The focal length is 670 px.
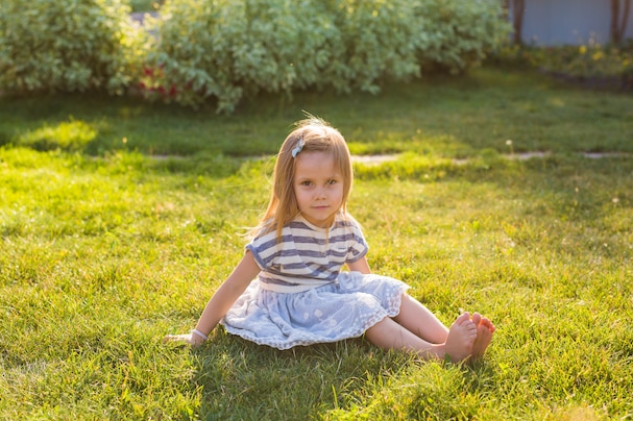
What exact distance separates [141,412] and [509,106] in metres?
7.74

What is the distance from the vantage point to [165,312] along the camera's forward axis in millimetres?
2937

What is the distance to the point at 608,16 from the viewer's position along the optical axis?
49.0 feet

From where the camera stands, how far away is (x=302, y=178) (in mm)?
2635

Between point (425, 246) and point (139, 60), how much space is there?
17.5ft

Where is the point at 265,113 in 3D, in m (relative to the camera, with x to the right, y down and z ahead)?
(-0.61, -1.16, 8.01)

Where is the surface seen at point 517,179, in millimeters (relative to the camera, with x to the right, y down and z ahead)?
(1602, -245, 5333)

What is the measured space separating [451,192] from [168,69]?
3.99m

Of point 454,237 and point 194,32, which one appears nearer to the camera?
point 454,237

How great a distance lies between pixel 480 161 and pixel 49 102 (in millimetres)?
5182

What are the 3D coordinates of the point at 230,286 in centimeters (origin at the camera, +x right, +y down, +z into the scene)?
(-34, 30, 266)

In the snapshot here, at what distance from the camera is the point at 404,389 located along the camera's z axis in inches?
87.9

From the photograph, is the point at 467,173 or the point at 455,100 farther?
the point at 455,100

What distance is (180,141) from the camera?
6.37m

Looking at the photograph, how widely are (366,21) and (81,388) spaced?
7562 millimetres

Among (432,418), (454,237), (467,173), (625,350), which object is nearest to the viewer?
(432,418)

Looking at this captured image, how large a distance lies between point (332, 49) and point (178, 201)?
4.83 metres

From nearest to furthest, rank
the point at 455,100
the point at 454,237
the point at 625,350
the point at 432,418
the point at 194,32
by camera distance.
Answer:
the point at 432,418
the point at 625,350
the point at 454,237
the point at 194,32
the point at 455,100

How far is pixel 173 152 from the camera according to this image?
6.16m

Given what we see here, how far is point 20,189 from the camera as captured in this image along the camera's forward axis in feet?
15.7

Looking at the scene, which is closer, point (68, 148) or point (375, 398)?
point (375, 398)

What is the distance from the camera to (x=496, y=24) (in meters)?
11.1

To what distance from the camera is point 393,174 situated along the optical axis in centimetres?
552
